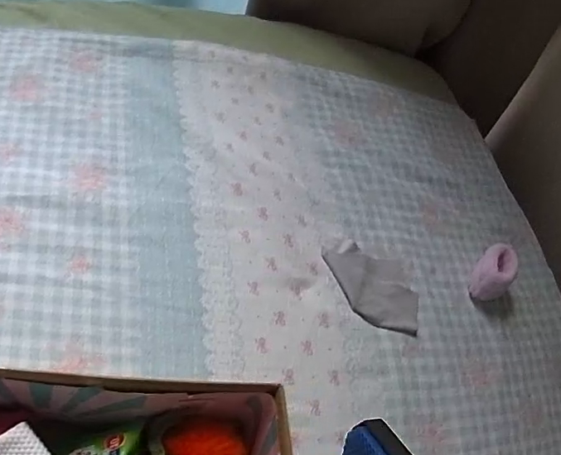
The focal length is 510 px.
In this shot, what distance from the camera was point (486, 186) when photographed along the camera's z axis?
759mm

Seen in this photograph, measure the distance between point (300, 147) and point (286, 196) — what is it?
3.55 inches

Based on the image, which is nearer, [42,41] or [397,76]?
[42,41]

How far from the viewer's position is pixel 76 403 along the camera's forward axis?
333mm

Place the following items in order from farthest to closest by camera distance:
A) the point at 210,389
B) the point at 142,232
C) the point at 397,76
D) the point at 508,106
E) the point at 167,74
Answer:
the point at 508,106
the point at 397,76
the point at 167,74
the point at 142,232
the point at 210,389

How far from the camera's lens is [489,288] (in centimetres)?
59.6

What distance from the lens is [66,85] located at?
1.921ft

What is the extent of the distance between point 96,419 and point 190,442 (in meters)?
0.078

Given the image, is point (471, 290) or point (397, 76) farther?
point (397, 76)

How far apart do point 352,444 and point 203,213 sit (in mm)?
450

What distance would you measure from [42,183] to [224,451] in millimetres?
333

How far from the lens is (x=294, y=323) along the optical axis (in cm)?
50.8

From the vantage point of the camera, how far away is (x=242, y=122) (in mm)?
645

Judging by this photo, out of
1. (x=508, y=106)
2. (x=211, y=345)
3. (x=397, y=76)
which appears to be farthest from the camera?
(x=508, y=106)

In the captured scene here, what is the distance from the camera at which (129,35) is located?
0.680 metres

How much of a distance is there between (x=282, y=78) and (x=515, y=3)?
513 millimetres

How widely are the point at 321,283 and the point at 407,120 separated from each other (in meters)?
0.358

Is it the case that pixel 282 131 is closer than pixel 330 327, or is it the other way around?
pixel 330 327

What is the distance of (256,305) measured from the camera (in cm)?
50.4

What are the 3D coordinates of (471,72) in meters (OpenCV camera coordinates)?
(0.403, -0.311, 0.958)

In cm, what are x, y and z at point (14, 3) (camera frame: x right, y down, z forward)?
(-38.6, -36.5, 66.7)

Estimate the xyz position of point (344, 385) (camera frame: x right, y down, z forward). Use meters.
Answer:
(0.068, 0.152, 0.488)

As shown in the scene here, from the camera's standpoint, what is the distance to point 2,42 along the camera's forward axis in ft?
1.947
